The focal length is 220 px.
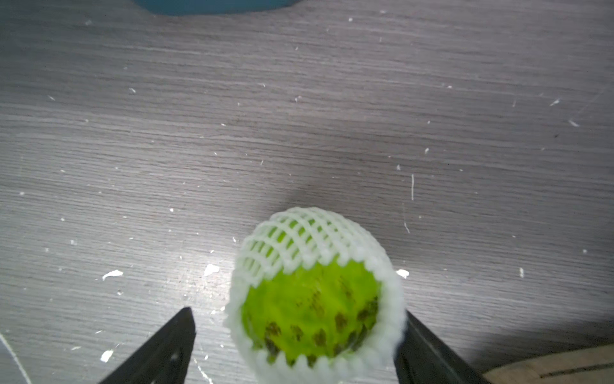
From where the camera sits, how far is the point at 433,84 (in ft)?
0.46

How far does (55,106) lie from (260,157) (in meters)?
0.15

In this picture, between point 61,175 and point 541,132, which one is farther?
point 61,175

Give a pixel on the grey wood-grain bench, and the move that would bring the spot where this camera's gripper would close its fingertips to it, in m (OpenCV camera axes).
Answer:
(299,116), offset (0.002, -0.099, 0.050)

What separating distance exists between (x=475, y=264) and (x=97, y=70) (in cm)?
29.0

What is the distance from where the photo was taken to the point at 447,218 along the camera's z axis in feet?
0.47

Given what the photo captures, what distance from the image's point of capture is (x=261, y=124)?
0.15 m

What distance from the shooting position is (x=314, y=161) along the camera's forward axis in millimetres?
147

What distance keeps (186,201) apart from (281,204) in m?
0.07

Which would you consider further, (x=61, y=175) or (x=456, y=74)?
(x=61, y=175)

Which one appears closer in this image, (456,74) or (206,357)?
(456,74)

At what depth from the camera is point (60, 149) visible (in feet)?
0.52

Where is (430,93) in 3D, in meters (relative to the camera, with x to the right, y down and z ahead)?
(0.088, -0.061, 0.140)

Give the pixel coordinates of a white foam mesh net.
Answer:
[299, 233]

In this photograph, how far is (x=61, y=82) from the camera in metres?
0.15

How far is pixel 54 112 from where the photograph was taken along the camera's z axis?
15.6cm

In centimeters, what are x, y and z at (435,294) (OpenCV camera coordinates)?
(9.6, 6.4, 14.6)

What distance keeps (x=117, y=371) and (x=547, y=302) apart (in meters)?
0.23

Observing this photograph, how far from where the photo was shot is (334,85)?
0.14 m

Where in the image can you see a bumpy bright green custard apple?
(315, 319)
